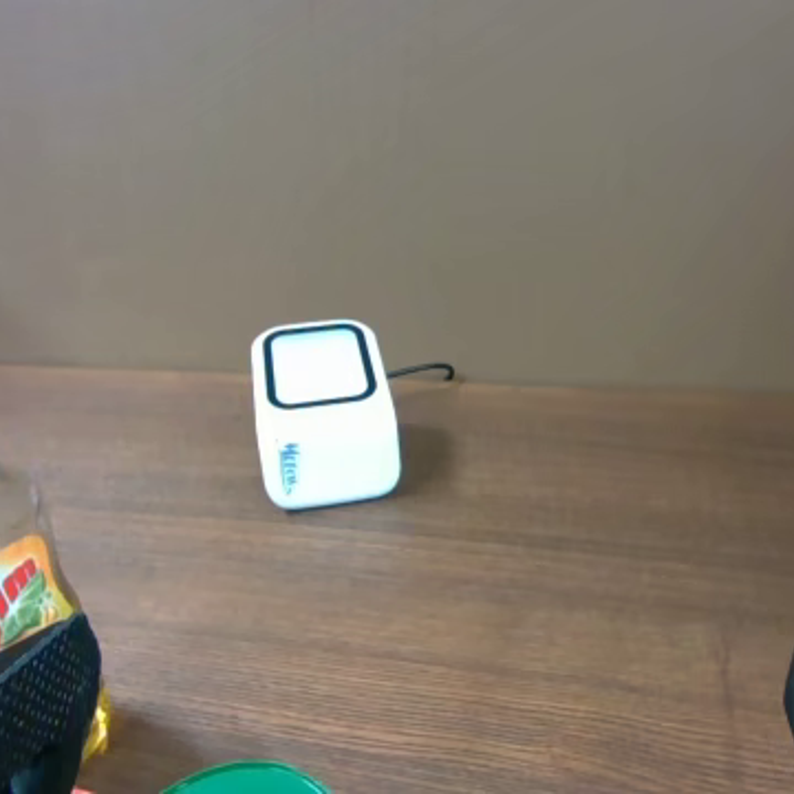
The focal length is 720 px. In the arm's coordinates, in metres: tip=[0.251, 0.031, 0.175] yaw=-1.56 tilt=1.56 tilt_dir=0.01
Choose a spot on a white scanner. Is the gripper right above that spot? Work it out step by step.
White scanner: pixel (325, 411)
Going straight down, the gripper lands: below the image
Error right in the image ≈ -0.083 m
Error up in the image ≈ 0.349 m
Image right, in the arm's axes = (cos(yaw), sin(yaw)) = (cos(-1.56), sin(-1.56)) = (0.011, -1.000)
Image up, in the arm's axes = (-sin(yaw), cos(yaw)) = (1.000, 0.011)
Move = error right · image right + error up · image up = -0.083 · (0.011, -1.000) + 0.349 · (1.000, 0.011) = (0.348, 0.087) m
Goal = tip + move = (0.251, 0.031) + (0.348, 0.087) = (0.599, 0.118) m
Distance to move = √(0.348² + 0.087²) = 0.359 m
Lined up (within 0.02 m)? 0.359 ≥ 0.02, so no
